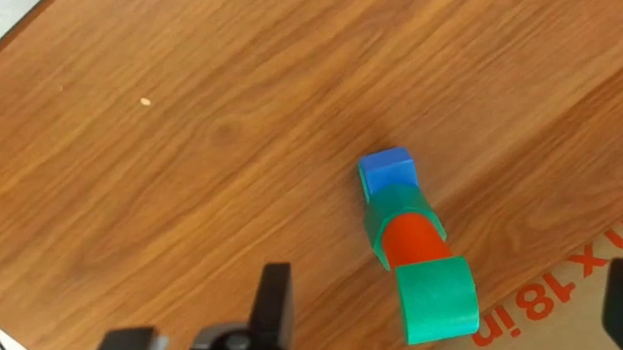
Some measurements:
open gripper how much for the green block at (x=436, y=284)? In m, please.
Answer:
Measured across, the green block at (x=436, y=284) comes to 0.031 m.
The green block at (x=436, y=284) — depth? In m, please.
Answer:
The range from the camera to the green block at (x=436, y=284) is 0.237 m.
